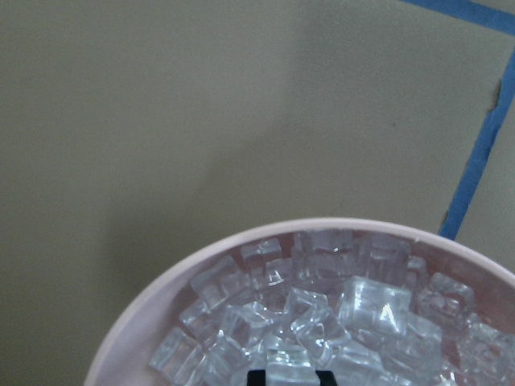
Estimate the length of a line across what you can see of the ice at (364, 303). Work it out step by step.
Real size ≈ 3.1 cm
Edge pixels: (340, 299), (407, 312)
Size in pixels = √((407 - 340)² + (312 - 299)²) = 68 px
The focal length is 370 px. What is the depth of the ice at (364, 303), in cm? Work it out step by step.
Distance = focal length · real size / size in pixels = 370 · 3.1 / 68 = 16.9 cm
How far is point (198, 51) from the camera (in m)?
0.218
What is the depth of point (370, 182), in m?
0.219
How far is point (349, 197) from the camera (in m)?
0.221
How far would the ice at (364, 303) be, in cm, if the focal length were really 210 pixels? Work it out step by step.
Distance = focal length · real size / size in pixels = 210 · 3.1 / 68 = 9.6 cm
